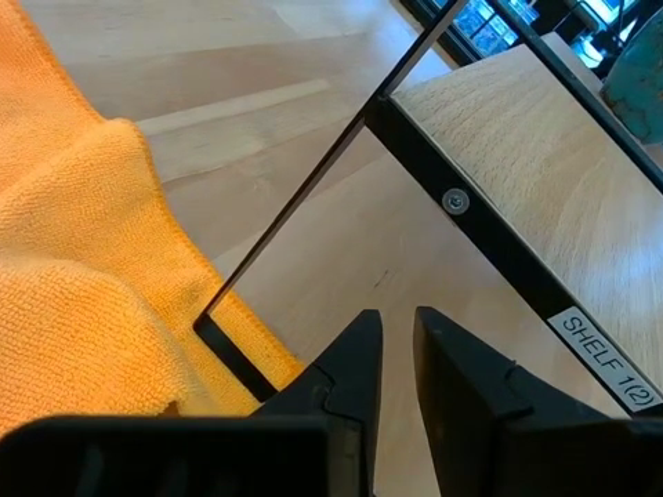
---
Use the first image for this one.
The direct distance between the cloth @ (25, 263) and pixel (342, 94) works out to 333 mm.
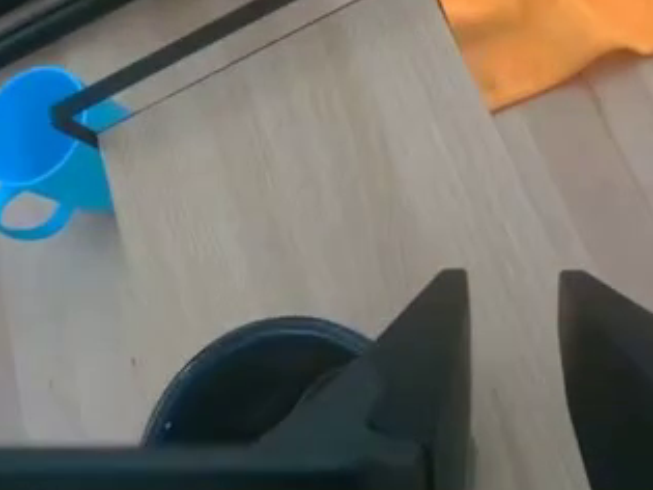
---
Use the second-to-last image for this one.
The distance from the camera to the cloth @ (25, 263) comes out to 173 mm.
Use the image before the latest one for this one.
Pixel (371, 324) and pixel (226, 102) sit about 279 mm from each other.
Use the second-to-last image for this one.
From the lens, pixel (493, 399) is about 61 mm away.
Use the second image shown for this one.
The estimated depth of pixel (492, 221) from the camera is 286 mm.
